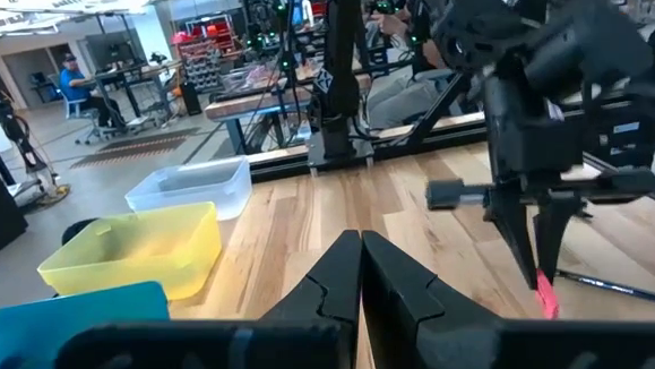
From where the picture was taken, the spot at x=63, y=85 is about 14.5 ft away.
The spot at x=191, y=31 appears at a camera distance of 15.5 ft.
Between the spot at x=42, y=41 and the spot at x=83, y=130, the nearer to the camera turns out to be the spot at x=42, y=41.
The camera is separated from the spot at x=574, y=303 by 1.0 ft.
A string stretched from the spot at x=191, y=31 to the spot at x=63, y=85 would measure 5.5 ft.
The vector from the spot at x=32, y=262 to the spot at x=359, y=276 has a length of 10.3 ft.
